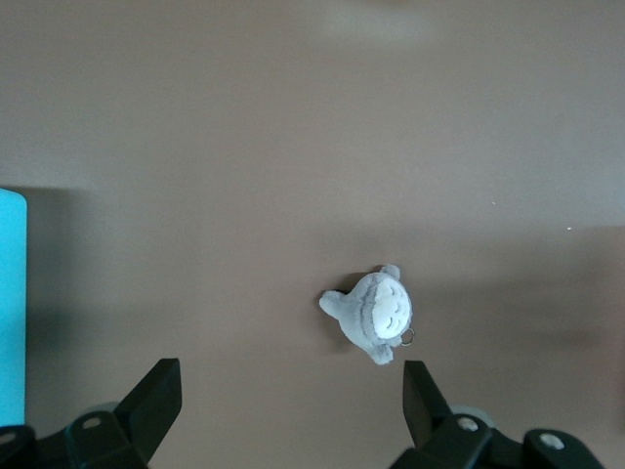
is there a plush toy here
Write 1 for yes and 0 for no. -> 1
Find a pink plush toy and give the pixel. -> Not visible.
